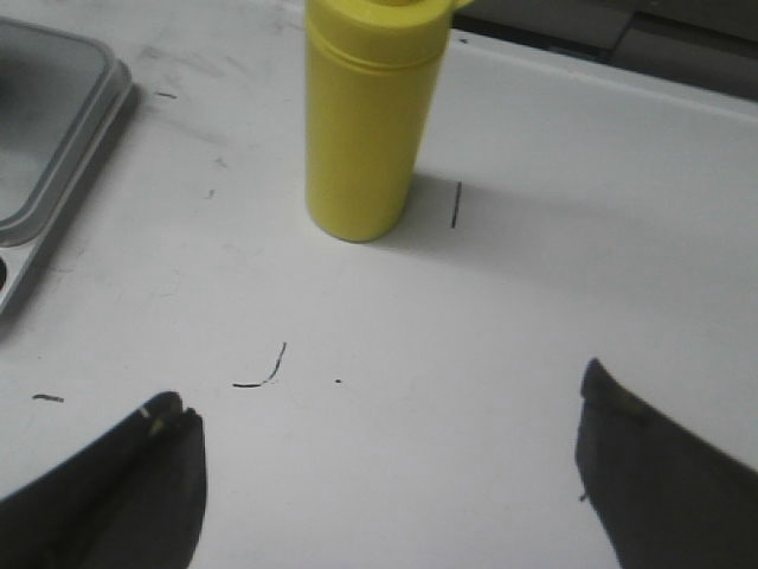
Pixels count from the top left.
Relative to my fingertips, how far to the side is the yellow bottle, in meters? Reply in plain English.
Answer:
0.004 metres to the left, roughly.
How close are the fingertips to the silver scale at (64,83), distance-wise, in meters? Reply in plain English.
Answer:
The silver scale is 0.325 metres away.
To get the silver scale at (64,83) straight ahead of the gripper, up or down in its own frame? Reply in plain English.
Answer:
Move up.
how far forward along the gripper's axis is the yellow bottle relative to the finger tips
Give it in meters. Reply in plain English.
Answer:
Around 0.146 metres forward.
